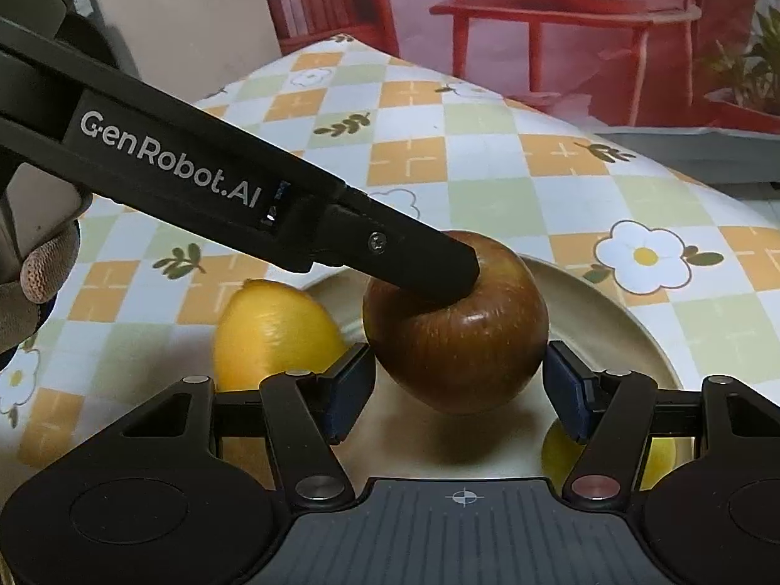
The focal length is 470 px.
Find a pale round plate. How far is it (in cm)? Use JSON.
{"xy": [398, 437], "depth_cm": 18.1}
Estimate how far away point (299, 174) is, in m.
0.074
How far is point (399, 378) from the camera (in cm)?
13.1
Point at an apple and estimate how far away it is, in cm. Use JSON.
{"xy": [468, 355], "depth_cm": 12.1}
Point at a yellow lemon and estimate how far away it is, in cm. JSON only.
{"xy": [272, 329], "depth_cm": 15.9}
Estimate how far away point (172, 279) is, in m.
0.261
